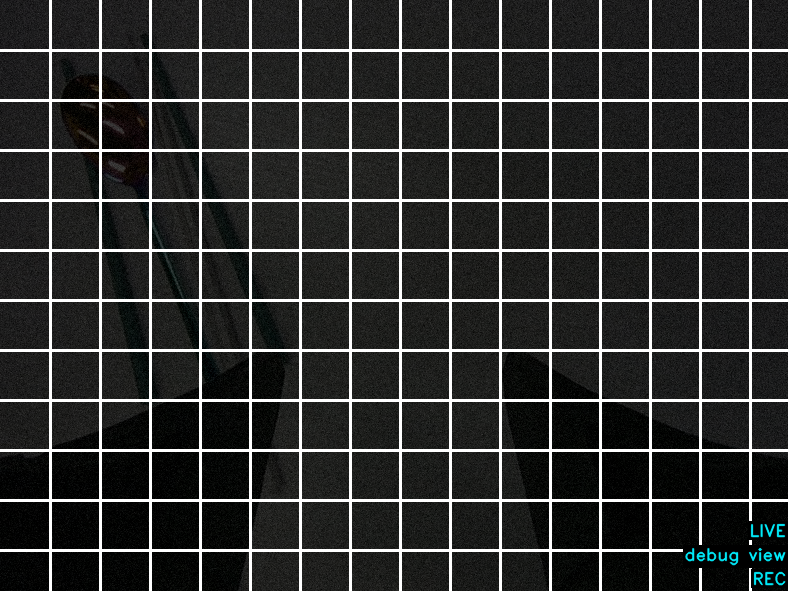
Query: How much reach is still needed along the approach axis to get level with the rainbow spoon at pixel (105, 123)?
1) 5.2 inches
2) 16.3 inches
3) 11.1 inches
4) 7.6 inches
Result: 1)
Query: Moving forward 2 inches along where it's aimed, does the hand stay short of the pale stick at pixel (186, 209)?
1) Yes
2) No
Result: 1)
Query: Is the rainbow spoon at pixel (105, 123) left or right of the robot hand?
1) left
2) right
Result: 1)
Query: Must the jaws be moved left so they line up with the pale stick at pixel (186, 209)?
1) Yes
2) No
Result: 1)
